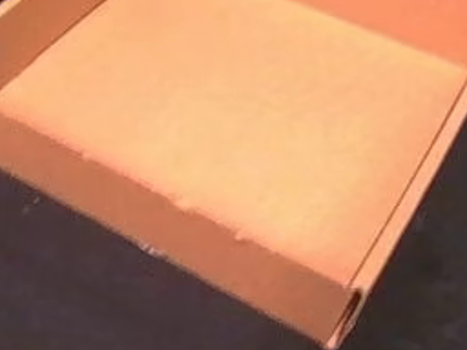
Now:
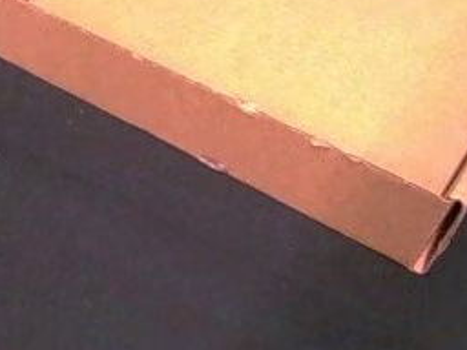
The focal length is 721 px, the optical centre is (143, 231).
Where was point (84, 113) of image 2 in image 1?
[40, 202]
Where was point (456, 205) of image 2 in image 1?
[357, 293]
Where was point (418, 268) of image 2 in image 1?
[330, 345]
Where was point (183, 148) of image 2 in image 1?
[127, 235]
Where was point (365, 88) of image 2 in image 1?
[288, 184]
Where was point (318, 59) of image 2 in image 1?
[247, 157]
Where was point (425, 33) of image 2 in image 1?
[341, 136]
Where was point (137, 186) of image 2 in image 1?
[86, 269]
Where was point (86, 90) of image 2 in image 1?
[42, 181]
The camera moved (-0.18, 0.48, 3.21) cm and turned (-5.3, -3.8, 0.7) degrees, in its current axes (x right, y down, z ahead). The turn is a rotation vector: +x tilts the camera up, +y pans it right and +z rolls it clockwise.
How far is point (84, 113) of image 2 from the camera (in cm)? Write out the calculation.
In image 1: (40, 202)
Lens distortion: small
With the camera's turn undone = (40, 202) rotated by (5.3, 3.8, -0.7) degrees = (87, 136)
Disparity in y = 136 - 113 = 23 px
Pixels from centre = 136 - 231 = -95 px
Depth = (focal length × move down - pixels from centre × move ahead) / disparity = (721 × 0.48 - (-95) × 3.21) / 23 = (346.08 - (-304.95)) / 23 = 651.03 / 23 = 28.3 cm
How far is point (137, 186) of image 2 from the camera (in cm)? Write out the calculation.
In image 1: (86, 269)
Lens distortion: small
With the camera's turn undone = (86, 269) rotated by (5.3, 3.8, -0.7) degrees = (134, 203)
Disparity in y = 203 - 186 = 17 px
Pixels from centre = 203 - 231 = -28 px
Depth = (focal length × move down - pixels from centre × move ahead) / disparity = (721 × 0.48 - (-28) × 3.21) / 17 = (346.08 - (-89.88)) / 17 = 435.96 / 17 = 25.6 cm
